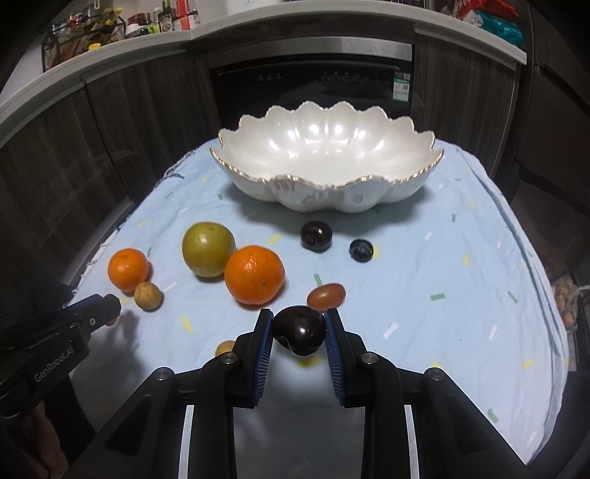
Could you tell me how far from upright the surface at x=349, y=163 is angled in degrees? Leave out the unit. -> 89
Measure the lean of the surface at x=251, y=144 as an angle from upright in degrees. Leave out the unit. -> 33
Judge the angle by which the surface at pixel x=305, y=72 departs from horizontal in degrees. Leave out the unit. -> 90
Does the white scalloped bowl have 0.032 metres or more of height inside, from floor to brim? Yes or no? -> yes
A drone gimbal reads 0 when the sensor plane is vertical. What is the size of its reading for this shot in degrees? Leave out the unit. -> 45
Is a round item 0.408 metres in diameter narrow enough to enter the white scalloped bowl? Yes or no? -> no
